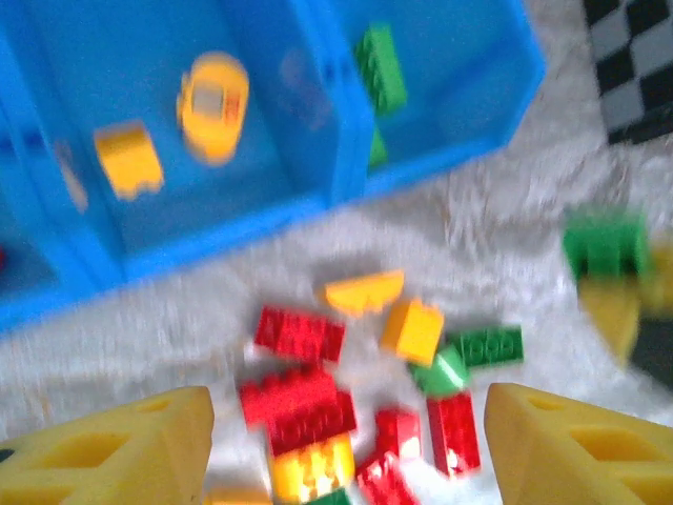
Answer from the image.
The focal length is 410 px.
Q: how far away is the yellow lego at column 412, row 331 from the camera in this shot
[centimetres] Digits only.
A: 31.1
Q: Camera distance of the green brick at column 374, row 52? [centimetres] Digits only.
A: 32.3
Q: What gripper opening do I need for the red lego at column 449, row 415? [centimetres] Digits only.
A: 3.7
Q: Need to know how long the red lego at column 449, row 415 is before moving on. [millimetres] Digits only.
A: 62
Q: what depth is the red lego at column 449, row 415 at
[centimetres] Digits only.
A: 32.8
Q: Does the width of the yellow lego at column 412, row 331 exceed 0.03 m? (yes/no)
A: yes
